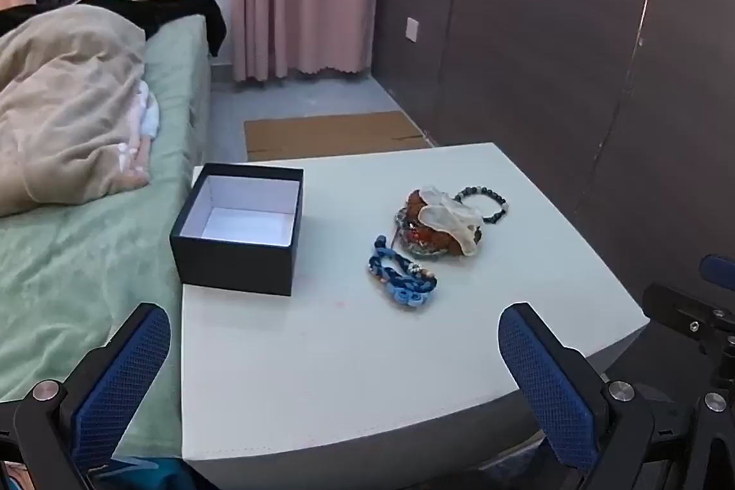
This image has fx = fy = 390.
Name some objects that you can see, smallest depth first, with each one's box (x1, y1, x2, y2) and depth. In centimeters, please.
blue braided bracelet: [368, 235, 438, 308], 33.6 cm
black open box: [170, 164, 303, 296], 40.5 cm
cardboard sheet: [244, 111, 430, 162], 148.8 cm

